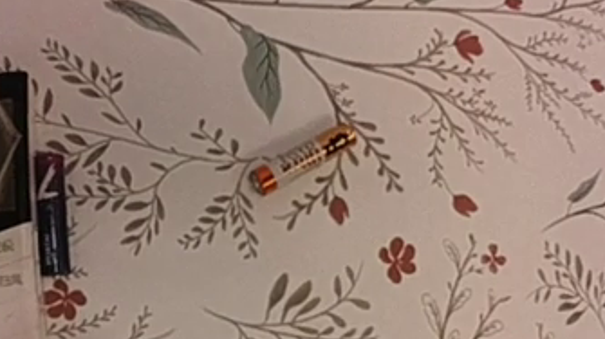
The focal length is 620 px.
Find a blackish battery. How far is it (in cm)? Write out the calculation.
Pixel: (47, 163)
Edges: (48, 151), (55, 274)
Size in the image = √((55 − 48)² + (274 − 151)²) = 123 px
True size ≈ 4.2 cm
Depth = focal length × true size / size in the image = 620 × 4.2 / 123 = 21.2 cm
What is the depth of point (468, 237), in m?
0.250
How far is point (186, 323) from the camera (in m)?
0.216
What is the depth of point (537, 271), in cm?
25.8
